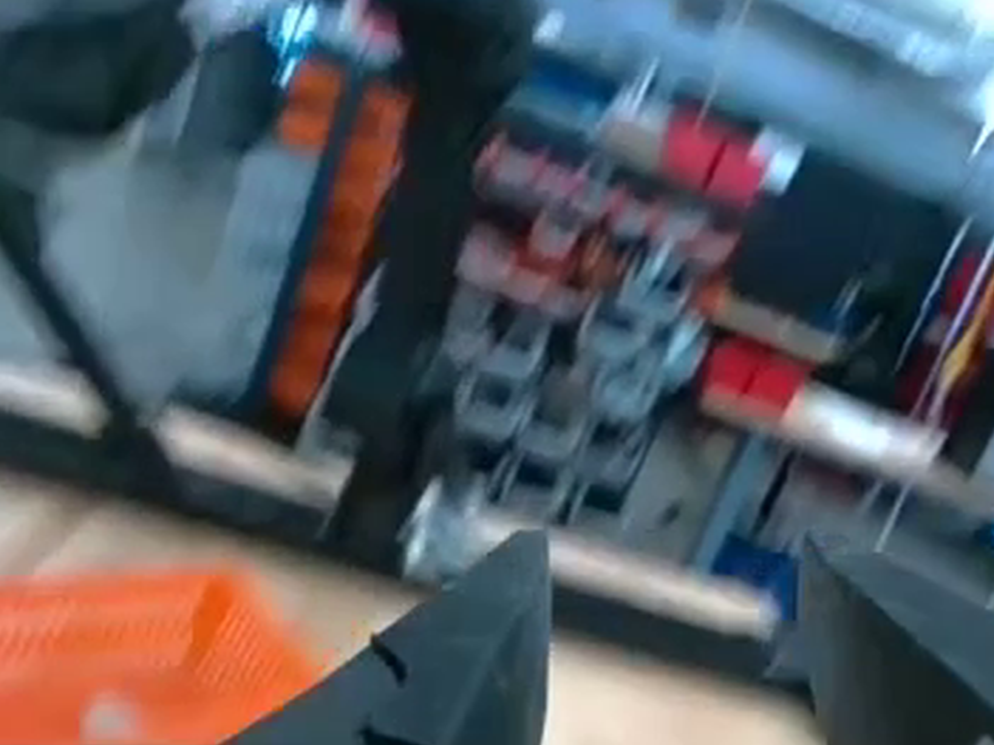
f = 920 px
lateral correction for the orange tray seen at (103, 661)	Left.
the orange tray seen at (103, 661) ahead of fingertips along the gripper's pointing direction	28.4 cm.
